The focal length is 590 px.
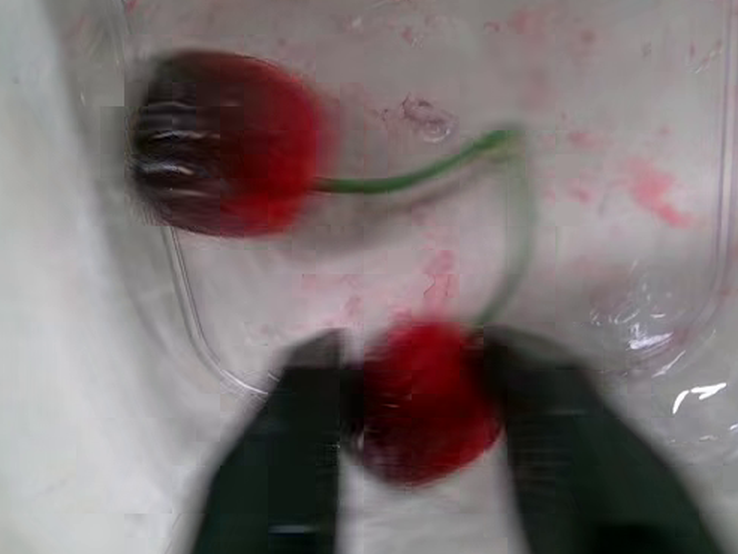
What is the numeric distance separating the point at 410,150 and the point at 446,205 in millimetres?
12

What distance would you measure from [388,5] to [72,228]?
0.075m

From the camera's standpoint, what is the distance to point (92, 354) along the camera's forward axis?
126 millimetres

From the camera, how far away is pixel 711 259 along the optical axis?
0.110m

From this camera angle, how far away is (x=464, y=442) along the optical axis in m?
0.093

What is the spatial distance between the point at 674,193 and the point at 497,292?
3.7 centimetres

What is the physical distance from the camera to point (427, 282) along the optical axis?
0.115m

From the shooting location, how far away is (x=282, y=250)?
0.379 feet

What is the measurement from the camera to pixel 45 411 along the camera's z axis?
0.433 ft

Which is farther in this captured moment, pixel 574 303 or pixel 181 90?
pixel 574 303

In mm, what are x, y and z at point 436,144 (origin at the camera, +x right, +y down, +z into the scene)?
(12, -24, 109)

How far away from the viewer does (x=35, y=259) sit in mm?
121

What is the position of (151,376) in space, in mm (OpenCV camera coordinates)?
(-48, 22, 127)

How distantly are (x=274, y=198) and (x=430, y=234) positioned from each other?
0.113ft

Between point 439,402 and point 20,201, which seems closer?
point 439,402

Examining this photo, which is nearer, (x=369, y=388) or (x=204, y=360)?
(x=369, y=388)

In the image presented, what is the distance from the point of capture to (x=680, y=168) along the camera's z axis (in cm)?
10.6

